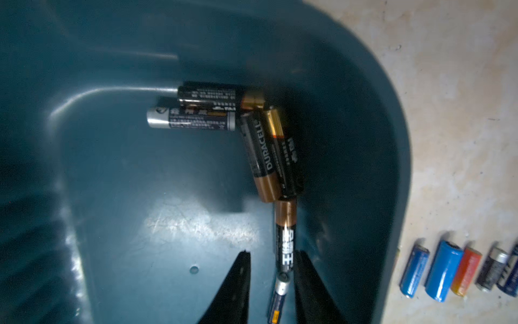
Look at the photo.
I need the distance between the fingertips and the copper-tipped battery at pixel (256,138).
6.1 centimetres
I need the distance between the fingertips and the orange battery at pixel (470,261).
20.1 centimetres
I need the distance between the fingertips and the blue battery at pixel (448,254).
16.7 centimetres
